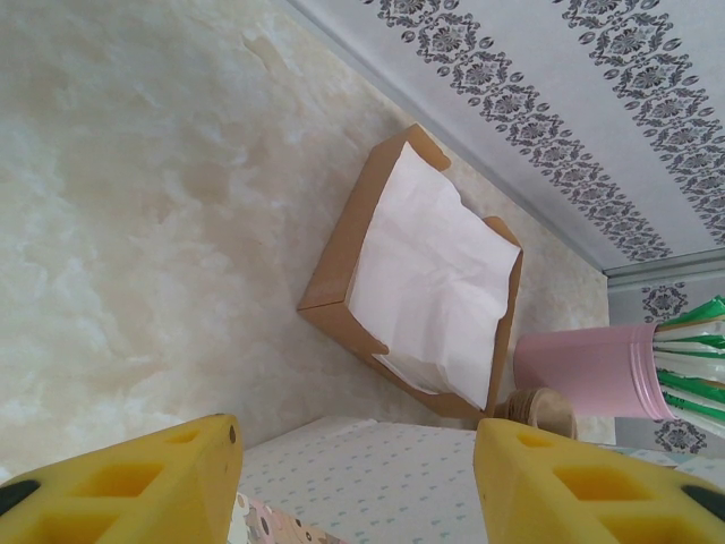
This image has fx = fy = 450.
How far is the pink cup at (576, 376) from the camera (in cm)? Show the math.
Real size ≈ 15.4 cm
Opposite edges: (516, 380), (655, 371)
Size in the image = √((655 − 516)² + (380 − 371)²) = 139 px
Distance from the camera = focal length × real size / size in the image = 450 × 15.4 / 139 = 49.9 cm
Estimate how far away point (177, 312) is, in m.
0.30
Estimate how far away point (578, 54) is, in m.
0.46
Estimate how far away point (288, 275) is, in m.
0.36
